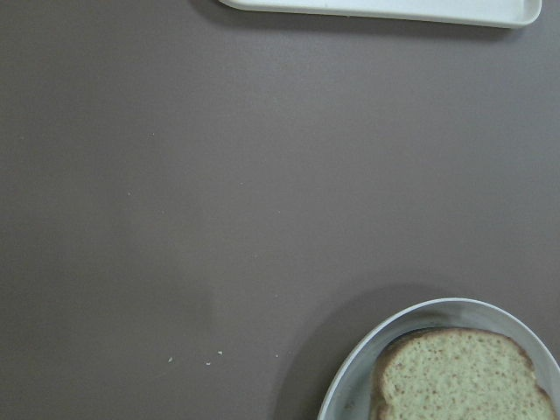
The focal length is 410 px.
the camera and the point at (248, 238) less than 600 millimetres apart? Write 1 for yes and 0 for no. 1
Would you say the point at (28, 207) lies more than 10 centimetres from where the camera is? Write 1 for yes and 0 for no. 1
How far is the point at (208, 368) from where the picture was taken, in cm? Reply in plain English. Measured from the camera, the point at (208, 368) is 24.1 centimetres away.
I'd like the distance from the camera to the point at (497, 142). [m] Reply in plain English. In camera coordinates, the point at (497, 142) has a depth of 0.336 metres.
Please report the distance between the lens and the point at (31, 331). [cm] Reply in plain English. The point at (31, 331) appears at a camera distance of 21.7 centimetres.
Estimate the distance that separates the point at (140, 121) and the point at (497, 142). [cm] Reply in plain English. The actual distance between the point at (140, 121) and the point at (497, 142) is close to 27.9 centimetres.
